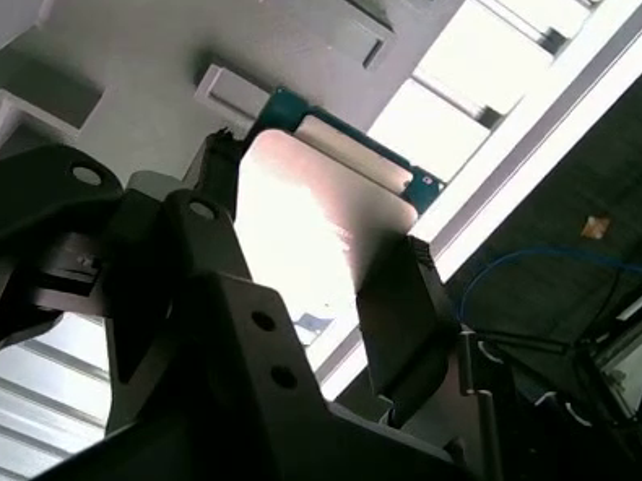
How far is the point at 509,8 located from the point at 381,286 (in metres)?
0.170

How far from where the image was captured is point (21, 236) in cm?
8.9

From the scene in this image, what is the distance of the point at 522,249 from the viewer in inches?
51.62

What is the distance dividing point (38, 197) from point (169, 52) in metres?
0.186

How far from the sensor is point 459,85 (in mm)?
289

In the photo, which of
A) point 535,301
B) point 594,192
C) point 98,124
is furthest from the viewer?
point 535,301

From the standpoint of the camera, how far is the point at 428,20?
0.266 metres

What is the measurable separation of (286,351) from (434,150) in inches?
9.23

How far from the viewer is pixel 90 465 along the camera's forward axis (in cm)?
6.4

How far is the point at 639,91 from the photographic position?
1.154 m

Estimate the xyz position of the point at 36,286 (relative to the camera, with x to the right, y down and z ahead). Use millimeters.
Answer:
(-47, 8, 101)

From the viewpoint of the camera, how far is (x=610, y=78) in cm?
29.2

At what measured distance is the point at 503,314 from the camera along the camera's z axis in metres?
1.395

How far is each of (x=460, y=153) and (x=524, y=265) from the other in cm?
108.4

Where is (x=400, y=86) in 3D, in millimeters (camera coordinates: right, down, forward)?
(33, -65, 281)

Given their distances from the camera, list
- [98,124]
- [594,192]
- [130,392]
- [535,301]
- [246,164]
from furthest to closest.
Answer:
[535,301]
[594,192]
[98,124]
[246,164]
[130,392]

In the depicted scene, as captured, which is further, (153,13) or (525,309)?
(525,309)

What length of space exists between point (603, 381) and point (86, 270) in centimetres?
130.9

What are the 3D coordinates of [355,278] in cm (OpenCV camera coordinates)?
(0.8, 0.9, 15.8)

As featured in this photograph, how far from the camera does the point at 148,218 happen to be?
0.111m

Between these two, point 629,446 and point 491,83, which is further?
point 491,83

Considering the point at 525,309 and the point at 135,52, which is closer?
the point at 135,52

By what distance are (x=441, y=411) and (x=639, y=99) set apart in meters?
1.203
